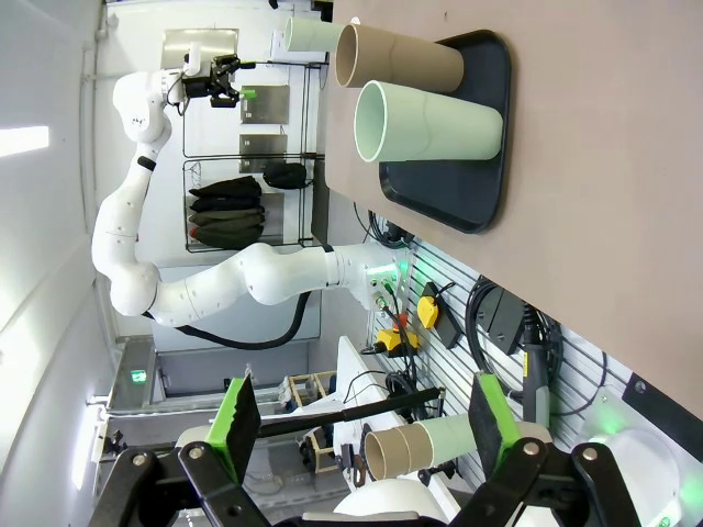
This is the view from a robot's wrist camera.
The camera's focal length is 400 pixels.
Report the depth value at the spot at pixel (215,120).
1: 3.9 metres
2: 1.1 metres
3: 2.0 metres
4: 7.4 metres
Answer:
1
How far from the camera would you say the spot at pixel (475,452) is?
1: 0.7 metres
2: 1.4 metres
Answer:
1
Work out whether the spot at pixel (653,216) or the spot at pixel (179,245) is the more distant one.
1: the spot at pixel (653,216)
2: the spot at pixel (179,245)
Answer:
2
What's the range from the camera to the spot at pixel (52,412)?
1: 2.3 metres
2: 4.4 metres
Answer:
1
Give me the range from the camera to the spot at pixel (156,437).
1: 5.6 metres
2: 9.7 metres
3: 3.2 metres
Answer:
3
Checking: how far is the spot at pixel (71,361) from my camera right now?
1: 2.9 metres
2: 2.0 metres
3: 1.4 metres
Answer:
1
